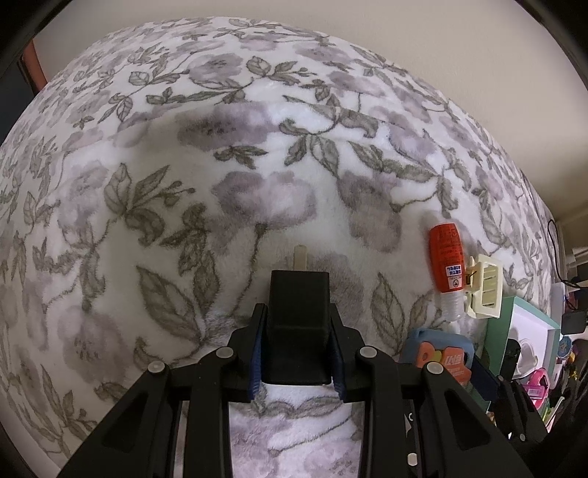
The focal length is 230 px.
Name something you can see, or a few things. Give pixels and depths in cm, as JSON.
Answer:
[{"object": "clip", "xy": [483, 287], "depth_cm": 13.5}, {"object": "black plug adapter", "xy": [298, 316], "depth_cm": 10.1}, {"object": "floral blanket", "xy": [257, 166], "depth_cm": 14.7}, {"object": "bottle", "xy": [447, 261], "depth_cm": 13.9}]

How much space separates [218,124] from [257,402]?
0.648ft

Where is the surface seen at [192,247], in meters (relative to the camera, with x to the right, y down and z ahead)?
(-0.061, -0.003, 0.127)

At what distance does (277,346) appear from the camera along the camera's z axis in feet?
0.313

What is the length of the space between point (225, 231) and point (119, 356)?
111 mm

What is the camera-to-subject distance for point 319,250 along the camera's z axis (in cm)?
14.0

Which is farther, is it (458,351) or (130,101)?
(130,101)

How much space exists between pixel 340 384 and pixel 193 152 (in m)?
0.167

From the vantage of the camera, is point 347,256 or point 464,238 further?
point 464,238

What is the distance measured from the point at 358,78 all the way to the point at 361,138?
0.114 m

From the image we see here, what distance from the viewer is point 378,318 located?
0.136 meters

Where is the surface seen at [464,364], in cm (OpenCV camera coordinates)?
(13.6, 8.9, 12.4)

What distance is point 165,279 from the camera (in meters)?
0.120

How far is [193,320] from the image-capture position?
0.118 meters

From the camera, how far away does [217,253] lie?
12.9cm

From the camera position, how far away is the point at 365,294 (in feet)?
0.455

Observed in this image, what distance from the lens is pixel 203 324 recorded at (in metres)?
0.118
